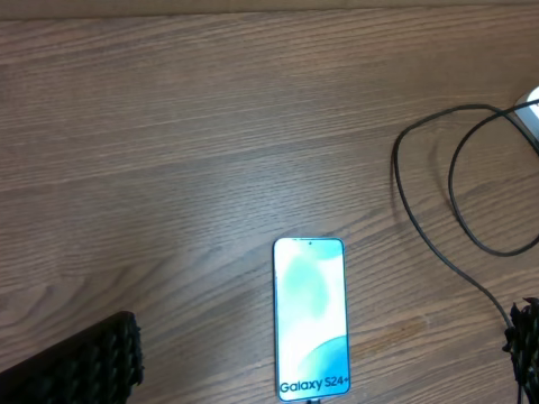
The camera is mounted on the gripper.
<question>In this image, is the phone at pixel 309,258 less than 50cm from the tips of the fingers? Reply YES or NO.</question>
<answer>YES</answer>
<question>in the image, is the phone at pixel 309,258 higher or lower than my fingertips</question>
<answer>higher</answer>
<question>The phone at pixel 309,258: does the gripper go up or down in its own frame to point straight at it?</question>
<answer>down</answer>
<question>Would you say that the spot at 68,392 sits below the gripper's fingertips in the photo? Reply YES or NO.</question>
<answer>YES</answer>
